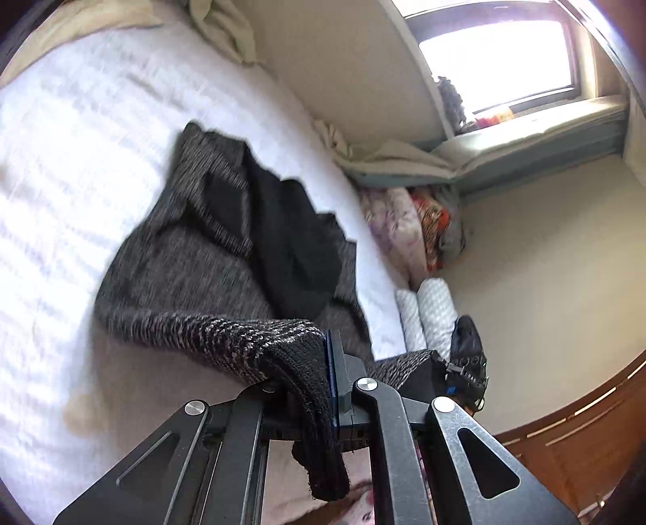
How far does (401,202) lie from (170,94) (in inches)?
31.95

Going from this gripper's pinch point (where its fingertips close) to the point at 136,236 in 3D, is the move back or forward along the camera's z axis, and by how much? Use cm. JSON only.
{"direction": "forward", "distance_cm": 4.6}

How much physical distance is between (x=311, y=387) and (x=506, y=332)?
4.030 feet

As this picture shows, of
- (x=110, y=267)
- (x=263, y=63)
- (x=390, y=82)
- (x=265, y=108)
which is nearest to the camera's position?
(x=110, y=267)

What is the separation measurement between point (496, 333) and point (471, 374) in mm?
805

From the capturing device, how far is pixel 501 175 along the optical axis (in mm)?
1046

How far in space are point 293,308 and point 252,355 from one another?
267mm

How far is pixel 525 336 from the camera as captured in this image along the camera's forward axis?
819mm

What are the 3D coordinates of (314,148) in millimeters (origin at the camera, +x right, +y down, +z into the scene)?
(-5, -407, 737)

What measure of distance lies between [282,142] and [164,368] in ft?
1.84

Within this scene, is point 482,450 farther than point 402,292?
No

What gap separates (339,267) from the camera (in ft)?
1.57

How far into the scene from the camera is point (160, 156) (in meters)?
0.25

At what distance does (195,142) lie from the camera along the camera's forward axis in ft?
0.92

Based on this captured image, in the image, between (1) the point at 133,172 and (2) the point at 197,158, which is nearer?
(1) the point at 133,172

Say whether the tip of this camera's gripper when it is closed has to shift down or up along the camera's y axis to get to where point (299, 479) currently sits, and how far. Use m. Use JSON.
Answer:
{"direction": "down", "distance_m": 0.245}

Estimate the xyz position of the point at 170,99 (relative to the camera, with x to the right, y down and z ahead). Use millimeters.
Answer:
(-233, -281, 275)

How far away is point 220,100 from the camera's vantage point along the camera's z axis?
381 mm

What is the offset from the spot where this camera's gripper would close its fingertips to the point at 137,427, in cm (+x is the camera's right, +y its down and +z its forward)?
(-14.2, 8.8, 0.1)

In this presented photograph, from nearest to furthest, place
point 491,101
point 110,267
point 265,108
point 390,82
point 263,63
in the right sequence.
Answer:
point 110,267 < point 265,108 < point 263,63 < point 390,82 < point 491,101

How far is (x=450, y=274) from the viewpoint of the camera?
3.805ft

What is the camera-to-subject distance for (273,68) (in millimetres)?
651

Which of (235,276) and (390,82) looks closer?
(235,276)

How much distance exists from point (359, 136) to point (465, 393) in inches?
39.47

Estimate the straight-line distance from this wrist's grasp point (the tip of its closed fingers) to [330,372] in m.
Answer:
0.04

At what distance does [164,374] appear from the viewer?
17.6 centimetres

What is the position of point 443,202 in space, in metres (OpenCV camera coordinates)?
(0.534, -0.299, 0.912)
